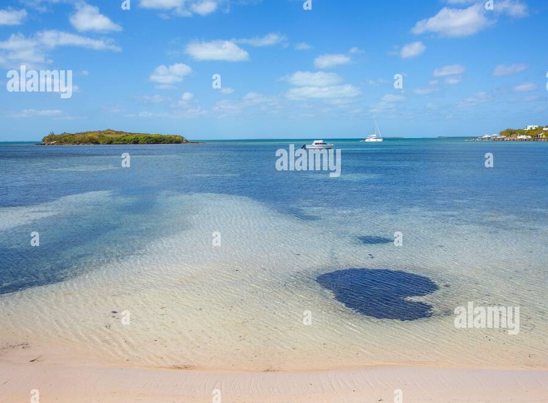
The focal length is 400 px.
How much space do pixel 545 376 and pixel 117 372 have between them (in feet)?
24.9

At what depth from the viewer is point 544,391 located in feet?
20.6

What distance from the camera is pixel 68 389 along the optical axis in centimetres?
692

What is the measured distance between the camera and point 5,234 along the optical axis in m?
19.4

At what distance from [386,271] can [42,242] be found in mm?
14220

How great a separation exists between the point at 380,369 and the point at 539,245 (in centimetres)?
1217

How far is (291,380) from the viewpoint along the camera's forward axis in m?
7.09

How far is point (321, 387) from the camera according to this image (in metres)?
6.74

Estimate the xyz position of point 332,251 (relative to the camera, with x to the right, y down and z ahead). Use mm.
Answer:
(2339, 1946, 15736)

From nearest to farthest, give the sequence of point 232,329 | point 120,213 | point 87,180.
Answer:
point 232,329, point 120,213, point 87,180

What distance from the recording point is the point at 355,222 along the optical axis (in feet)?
68.9

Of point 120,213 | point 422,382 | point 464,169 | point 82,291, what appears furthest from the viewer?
point 464,169

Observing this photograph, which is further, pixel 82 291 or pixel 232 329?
pixel 82 291

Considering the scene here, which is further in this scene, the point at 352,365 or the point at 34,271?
the point at 34,271

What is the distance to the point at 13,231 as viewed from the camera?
1996 cm

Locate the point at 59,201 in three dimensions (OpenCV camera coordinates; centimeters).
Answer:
(-1483, -3, 2948)

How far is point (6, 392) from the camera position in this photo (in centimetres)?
695

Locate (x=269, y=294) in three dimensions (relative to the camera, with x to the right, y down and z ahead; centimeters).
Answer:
(-9, 263, 1161)

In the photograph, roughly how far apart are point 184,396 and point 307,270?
754 cm

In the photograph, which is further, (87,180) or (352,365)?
(87,180)

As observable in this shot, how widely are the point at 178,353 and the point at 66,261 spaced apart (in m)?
8.73

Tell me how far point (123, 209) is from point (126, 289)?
14.8 metres

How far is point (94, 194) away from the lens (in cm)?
3275
